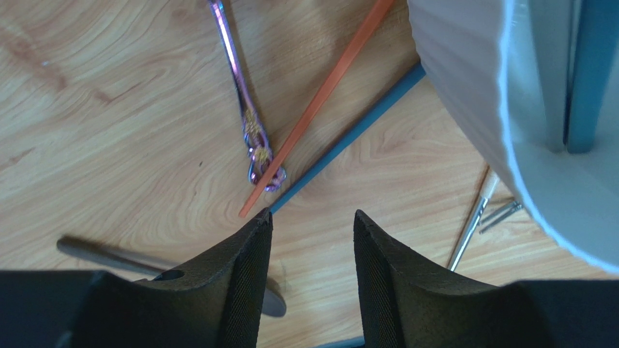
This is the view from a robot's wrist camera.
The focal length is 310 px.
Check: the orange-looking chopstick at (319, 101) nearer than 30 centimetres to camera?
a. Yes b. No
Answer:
a. Yes
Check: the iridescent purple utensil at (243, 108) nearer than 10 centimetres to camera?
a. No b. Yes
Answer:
a. No
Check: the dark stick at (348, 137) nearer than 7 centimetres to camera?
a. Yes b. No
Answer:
b. No
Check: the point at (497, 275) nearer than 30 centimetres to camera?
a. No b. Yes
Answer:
b. Yes
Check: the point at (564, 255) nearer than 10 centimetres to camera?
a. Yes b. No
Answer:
b. No
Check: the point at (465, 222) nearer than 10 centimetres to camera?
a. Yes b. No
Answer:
b. No
